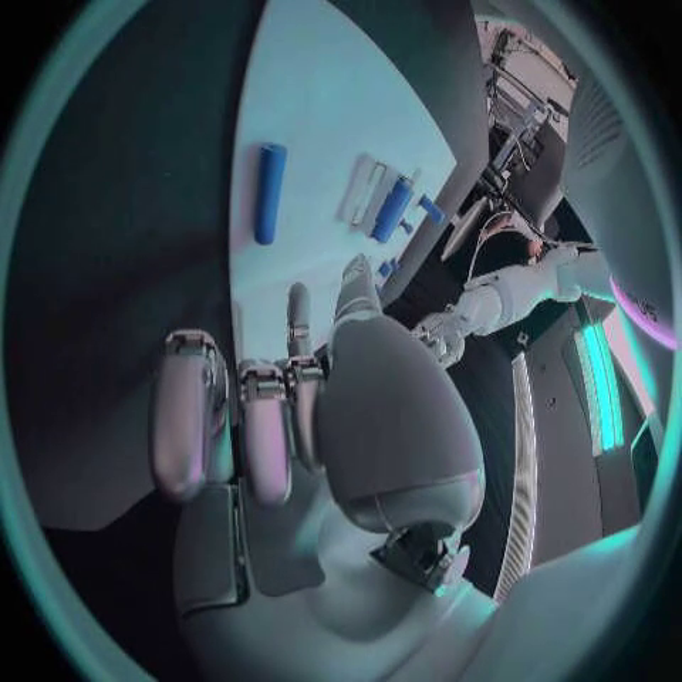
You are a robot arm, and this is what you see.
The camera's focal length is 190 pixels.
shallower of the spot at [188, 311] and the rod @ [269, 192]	The rod @ [269, 192]
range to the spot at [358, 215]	16.9 cm
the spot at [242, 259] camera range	12.6 cm
